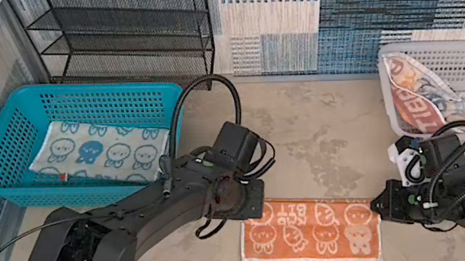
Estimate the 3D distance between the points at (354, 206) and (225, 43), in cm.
47.9
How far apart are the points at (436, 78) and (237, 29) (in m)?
0.45
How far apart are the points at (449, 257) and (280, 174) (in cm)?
35.2
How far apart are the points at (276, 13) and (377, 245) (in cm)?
52.5
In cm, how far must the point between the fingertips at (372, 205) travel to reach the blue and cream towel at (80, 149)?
59.8
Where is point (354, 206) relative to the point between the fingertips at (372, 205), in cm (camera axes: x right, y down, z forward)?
-3.2, 0.3, 0.1
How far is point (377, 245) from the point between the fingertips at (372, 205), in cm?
7.2
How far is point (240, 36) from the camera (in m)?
1.18
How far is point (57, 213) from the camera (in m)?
0.52
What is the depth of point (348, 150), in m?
1.10
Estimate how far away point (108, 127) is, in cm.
111.7
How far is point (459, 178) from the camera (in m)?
0.78
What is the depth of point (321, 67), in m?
1.25
